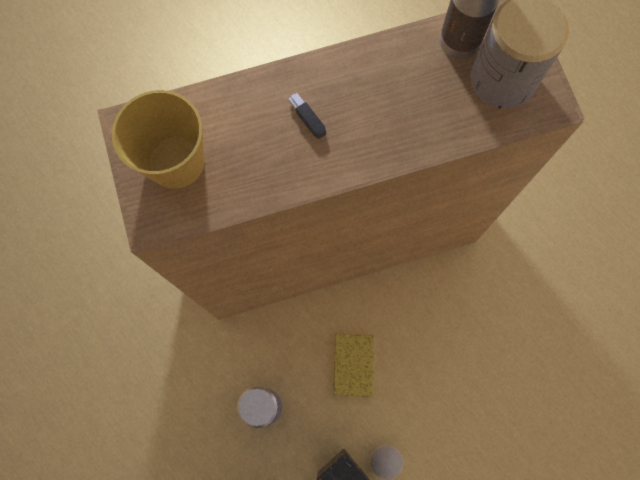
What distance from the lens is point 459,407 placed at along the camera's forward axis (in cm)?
116.9

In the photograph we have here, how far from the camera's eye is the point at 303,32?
1.36 m

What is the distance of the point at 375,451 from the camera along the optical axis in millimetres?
1116

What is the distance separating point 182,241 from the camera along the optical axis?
0.69 meters

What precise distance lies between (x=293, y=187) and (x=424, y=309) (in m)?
0.59

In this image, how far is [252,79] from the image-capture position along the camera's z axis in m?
0.74

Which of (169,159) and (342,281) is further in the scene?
(342,281)

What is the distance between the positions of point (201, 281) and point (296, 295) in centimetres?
34.8

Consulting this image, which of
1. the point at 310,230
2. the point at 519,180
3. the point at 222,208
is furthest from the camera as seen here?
the point at 519,180

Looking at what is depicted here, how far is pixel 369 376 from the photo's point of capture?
115.6 centimetres

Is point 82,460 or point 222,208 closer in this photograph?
point 222,208

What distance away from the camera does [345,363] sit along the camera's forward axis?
116.2cm

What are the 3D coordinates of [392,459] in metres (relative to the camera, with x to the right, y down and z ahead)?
(0.123, 0.372, 1.096)

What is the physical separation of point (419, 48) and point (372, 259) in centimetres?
44.0

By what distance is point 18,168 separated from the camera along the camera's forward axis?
1295 millimetres

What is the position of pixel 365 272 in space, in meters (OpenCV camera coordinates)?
(0.084, 0.060, 1.201)

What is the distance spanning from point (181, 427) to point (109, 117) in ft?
2.12
